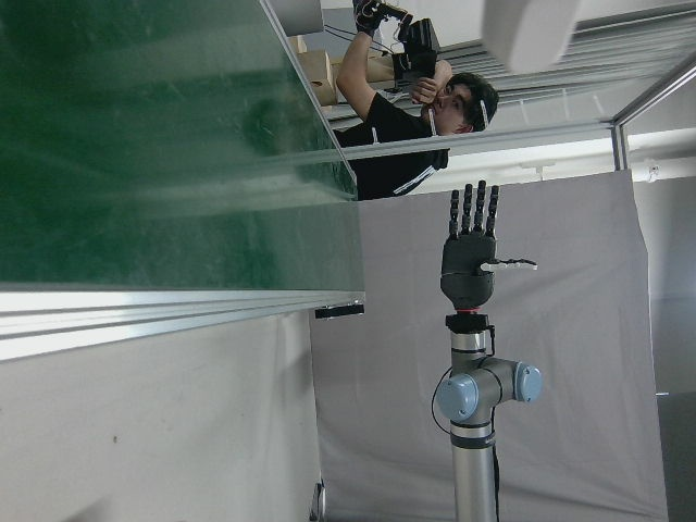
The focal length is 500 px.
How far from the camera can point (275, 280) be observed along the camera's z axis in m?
0.411

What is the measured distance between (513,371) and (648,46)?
6.881ft

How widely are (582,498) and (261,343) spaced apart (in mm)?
968

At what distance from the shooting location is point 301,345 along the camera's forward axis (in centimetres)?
132.4

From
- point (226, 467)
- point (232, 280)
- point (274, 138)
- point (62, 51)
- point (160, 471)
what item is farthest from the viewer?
point (226, 467)

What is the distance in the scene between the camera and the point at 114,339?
0.182m

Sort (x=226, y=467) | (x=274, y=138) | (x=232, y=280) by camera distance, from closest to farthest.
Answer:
(x=232, y=280) → (x=274, y=138) → (x=226, y=467)

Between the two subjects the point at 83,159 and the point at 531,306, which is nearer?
the point at 83,159

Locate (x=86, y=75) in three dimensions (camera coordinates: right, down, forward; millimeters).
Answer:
(-93, -65, 176)

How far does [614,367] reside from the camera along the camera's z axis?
133.7cm

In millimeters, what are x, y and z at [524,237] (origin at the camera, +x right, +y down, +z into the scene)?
(484, -63, 1387)

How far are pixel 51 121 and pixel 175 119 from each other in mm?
94

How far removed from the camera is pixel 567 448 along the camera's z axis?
133.2cm

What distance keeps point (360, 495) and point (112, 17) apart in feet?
4.623

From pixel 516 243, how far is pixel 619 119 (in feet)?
1.399

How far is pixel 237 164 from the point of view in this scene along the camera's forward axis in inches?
13.22

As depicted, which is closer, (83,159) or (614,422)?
(83,159)

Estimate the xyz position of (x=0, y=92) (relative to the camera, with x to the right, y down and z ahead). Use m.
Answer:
(-0.096, -0.046, 0.137)

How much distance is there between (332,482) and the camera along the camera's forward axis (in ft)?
4.605

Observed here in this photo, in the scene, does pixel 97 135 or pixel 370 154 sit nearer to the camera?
pixel 97 135

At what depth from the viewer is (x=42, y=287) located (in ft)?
0.483

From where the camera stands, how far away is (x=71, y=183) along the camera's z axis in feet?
0.536

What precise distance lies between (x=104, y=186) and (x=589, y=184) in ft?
4.664
